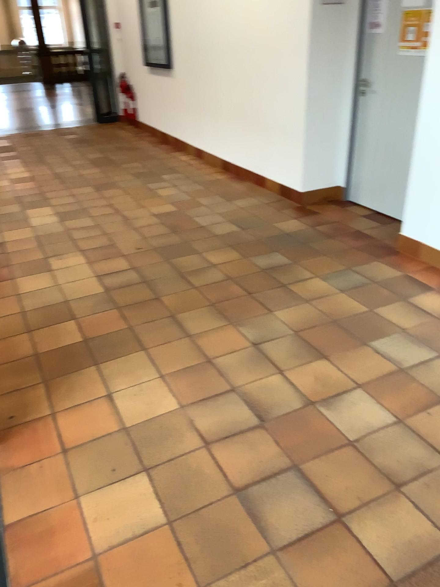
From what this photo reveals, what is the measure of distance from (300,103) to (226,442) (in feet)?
10.1

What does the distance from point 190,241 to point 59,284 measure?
106cm

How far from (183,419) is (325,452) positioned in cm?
59

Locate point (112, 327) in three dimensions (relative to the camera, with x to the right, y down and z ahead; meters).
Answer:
(-0.59, 0.23, 2.70)

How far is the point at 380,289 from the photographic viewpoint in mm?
3002

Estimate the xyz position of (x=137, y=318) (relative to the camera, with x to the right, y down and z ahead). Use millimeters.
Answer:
(-464, 180, 2775)

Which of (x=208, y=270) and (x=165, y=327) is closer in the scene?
(x=165, y=327)

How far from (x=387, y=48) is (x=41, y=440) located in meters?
3.45

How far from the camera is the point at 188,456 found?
6.11 feet

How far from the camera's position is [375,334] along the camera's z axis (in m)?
2.55

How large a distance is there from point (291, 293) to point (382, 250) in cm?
96

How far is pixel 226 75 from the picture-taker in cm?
478

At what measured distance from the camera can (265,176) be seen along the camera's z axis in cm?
467

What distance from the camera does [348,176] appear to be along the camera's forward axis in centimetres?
427

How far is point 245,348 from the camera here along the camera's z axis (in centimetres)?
248

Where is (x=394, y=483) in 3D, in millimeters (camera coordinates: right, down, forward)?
(618, 694, 1720)

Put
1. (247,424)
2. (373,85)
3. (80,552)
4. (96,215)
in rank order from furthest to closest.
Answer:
(96,215) > (373,85) > (247,424) > (80,552)

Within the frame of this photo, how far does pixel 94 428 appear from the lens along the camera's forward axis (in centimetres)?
201

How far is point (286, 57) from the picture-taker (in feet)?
12.9

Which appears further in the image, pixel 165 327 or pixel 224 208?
pixel 224 208

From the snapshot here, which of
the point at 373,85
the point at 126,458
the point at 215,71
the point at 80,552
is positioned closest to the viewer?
the point at 80,552

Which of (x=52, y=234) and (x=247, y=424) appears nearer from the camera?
(x=247, y=424)

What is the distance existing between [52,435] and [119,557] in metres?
0.64
